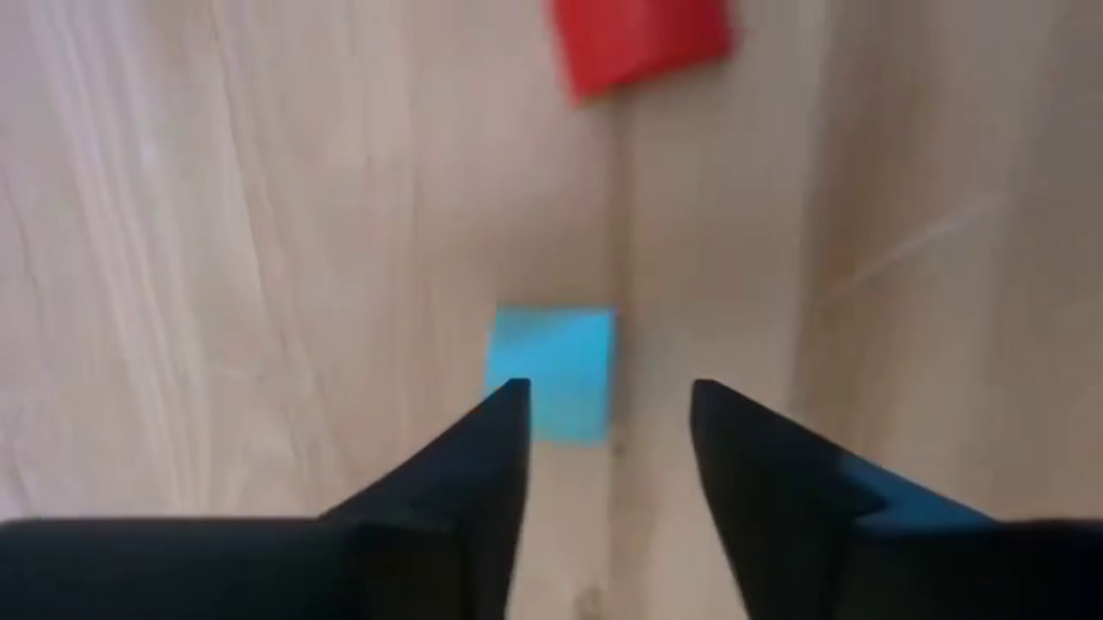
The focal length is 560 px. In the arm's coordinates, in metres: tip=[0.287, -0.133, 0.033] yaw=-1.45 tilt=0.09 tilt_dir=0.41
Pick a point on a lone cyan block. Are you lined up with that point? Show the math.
Lone cyan block: pixel (552, 369)
Spot straight below the gripper: (601, 363)
Error right in the picture: about -0.011 m
Error up in the picture: about -0.001 m
Picture right, in the arm's axes = (cos(yaw), sin(yaw)) = (cos(-1.45), sin(-1.45)) = (0.121, -0.993)
Picture up, in the arm's axes = (-sin(yaw), cos(yaw)) = (0.993, 0.121)
Move = error right * picture right + error up * picture up = -0.011 * (0.121, -0.993) + (-0.001) * (0.993, 0.121) = (-0.002, 0.011) m
New position = tip + move = (0.287, -0.133) + (-0.002, 0.011) = (0.285, -0.122) m
Length of the move = sqrt((-0.002)^2 + 0.011^2) = 0.011 m
Lined up (within 0.02 m)? 0.011 < 0.02, so yes
